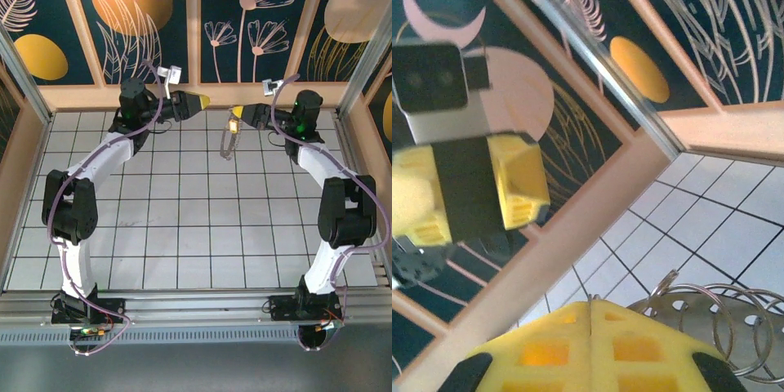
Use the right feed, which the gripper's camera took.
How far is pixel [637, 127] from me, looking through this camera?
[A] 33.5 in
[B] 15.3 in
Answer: A
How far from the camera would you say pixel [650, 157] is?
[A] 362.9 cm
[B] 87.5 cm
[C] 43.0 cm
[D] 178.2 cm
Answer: B
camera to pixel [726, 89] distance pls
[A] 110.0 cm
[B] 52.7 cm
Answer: B
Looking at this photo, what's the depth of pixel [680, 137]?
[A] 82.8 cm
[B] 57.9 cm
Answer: A
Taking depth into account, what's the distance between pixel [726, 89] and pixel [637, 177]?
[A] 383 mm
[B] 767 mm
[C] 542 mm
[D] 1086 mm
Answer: A
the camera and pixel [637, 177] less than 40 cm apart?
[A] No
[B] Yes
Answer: A
